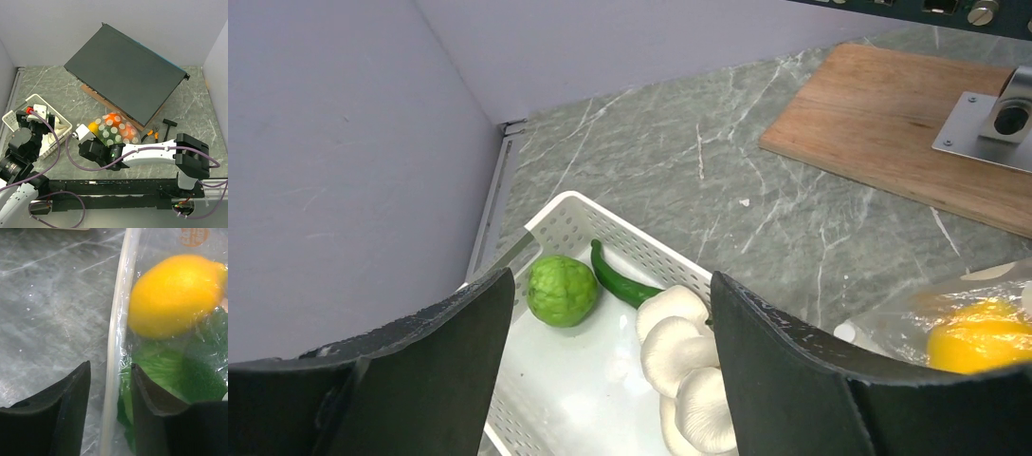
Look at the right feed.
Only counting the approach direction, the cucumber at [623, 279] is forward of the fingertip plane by 15 centimetres.
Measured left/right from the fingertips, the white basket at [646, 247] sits 2 centimetres right.
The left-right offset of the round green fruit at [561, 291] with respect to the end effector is 6 centimetres left.
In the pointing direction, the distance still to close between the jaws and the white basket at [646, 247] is 15 centimetres.
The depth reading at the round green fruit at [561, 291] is 40 centimetres.
